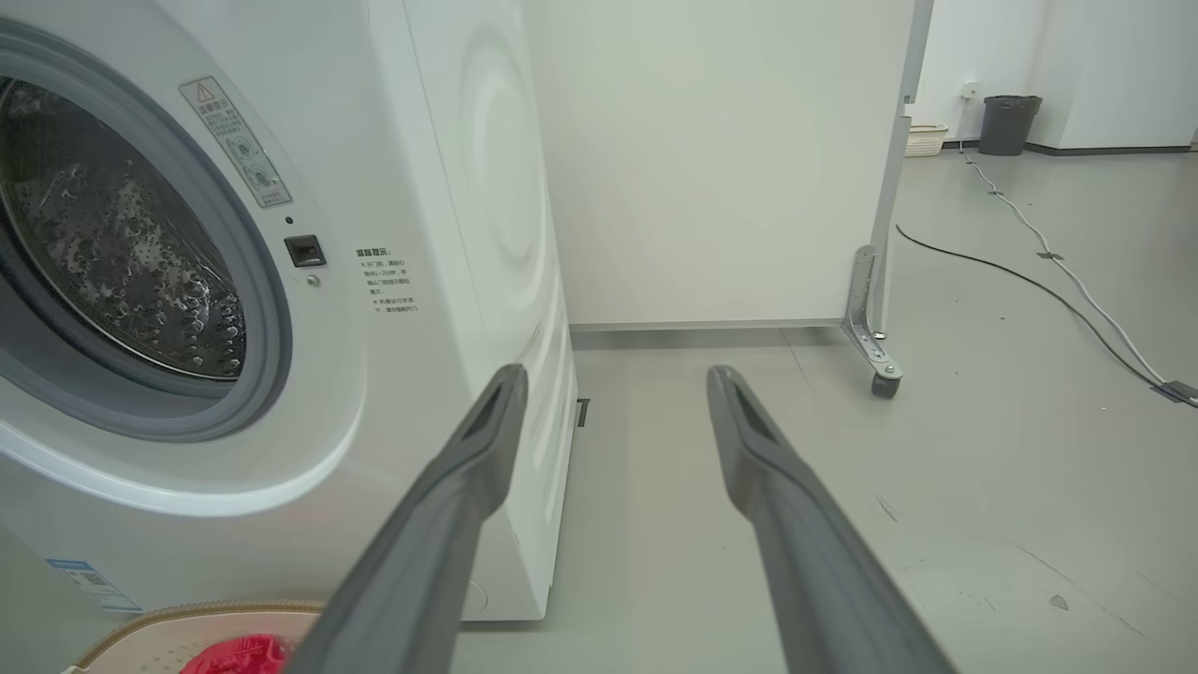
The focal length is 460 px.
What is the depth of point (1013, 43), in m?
2.25
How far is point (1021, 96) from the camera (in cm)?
225.0
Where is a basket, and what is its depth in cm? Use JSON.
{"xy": [925, 137], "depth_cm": 240.7}
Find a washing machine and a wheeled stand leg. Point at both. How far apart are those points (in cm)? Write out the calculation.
Washing machine: at (281, 279), depth: about 31.1 cm
Wheeled stand leg: at (887, 375), depth: about 78.0 cm
Gap across the image: about 72.0 cm
Depth gap = 78.0 - 31.1 = 46.9 cm
Total distance = sqrt(gap across the image^2 + depth gap^2) = sqrt(72.0^2 + 46.9^2) = 85.9 cm
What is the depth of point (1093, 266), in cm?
117.3
